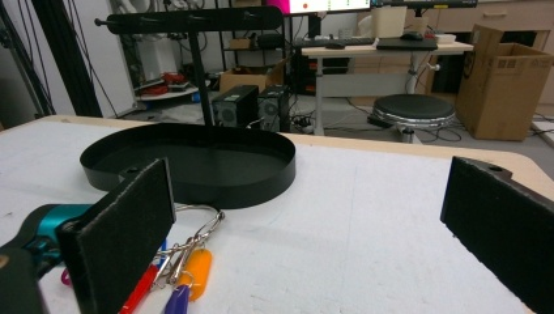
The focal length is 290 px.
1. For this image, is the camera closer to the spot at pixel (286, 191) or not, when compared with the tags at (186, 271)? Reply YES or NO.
NO
